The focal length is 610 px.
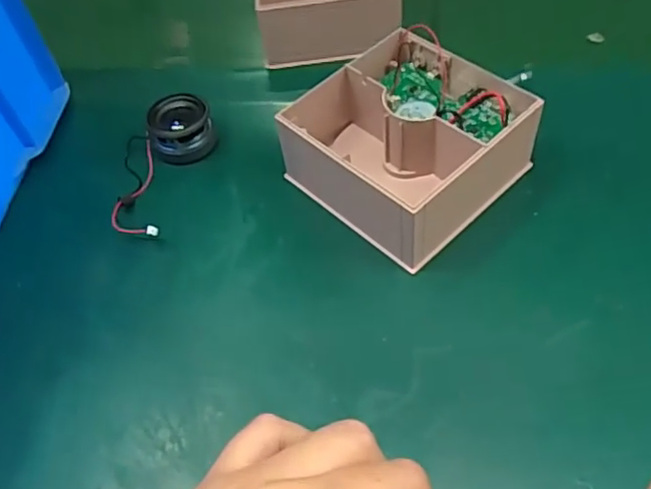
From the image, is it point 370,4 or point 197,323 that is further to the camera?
point 370,4

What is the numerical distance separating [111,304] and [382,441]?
157mm

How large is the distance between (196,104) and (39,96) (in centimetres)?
10.4

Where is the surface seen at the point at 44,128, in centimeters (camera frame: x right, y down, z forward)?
(-17.7, -7.3, 38.4)

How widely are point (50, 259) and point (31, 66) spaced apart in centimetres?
13.0

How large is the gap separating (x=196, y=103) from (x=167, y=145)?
0.031 metres

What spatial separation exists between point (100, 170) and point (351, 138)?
15.4 centimetres

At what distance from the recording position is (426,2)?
860 millimetres

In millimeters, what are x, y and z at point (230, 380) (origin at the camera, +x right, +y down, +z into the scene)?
(-45, 65, 292)

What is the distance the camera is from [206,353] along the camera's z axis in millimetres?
299

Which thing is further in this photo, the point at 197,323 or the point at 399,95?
the point at 399,95

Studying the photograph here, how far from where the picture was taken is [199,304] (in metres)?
0.316

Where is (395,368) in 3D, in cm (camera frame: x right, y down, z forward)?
(3.3, 5.9, 29.1)

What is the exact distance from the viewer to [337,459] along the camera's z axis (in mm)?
178

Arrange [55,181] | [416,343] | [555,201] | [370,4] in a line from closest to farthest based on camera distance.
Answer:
[416,343], [555,201], [55,181], [370,4]

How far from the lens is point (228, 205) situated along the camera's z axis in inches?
13.90

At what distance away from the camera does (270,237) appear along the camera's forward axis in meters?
0.338

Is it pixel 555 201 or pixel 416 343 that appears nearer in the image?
pixel 416 343

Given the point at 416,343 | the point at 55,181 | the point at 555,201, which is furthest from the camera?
the point at 55,181

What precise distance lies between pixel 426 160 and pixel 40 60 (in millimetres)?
253

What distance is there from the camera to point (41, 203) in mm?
359

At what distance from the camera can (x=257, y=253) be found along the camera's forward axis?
33.2 cm

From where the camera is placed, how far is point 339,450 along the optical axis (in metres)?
0.181
